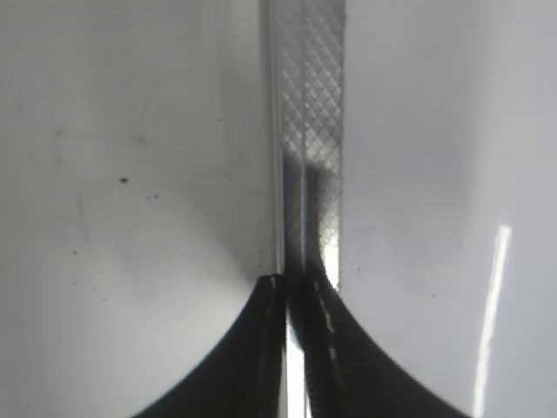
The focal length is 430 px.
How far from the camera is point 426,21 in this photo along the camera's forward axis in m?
0.108

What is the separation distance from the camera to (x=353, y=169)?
117mm

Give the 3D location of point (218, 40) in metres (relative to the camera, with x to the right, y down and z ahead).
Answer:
(-0.015, -0.038, 0.105)

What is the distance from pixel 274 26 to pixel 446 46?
44 millimetres

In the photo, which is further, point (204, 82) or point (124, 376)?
point (124, 376)

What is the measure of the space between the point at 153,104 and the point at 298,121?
1.44 inches

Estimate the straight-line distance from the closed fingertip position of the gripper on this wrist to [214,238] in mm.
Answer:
31

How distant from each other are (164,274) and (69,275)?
0.084 feet

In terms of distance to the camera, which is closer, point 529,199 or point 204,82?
point 204,82

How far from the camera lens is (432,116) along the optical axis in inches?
4.55

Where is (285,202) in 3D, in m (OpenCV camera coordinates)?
(0.002, 0.002, 0.116)

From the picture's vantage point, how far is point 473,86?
11.5 centimetres

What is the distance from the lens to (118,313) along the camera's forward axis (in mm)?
124

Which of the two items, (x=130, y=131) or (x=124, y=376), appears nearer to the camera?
(x=130, y=131)

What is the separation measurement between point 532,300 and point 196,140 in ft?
0.386

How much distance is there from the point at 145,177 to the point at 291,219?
40 millimetres

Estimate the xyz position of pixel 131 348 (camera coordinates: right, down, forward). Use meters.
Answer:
(-0.044, 0.046, 0.129)

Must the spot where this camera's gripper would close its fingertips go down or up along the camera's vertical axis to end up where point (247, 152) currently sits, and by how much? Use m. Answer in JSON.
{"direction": "up", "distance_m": 0.047}

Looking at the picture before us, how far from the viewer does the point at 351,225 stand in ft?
0.401

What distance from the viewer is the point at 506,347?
144 mm

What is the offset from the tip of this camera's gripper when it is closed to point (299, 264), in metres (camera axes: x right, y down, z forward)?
(0.003, -0.016, 0.002)

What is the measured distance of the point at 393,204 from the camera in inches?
4.81

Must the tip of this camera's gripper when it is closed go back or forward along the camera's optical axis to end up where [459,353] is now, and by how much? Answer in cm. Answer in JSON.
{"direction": "forward", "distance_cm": 2.3}

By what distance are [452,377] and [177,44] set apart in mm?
134

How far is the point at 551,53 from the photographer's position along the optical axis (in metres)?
0.116
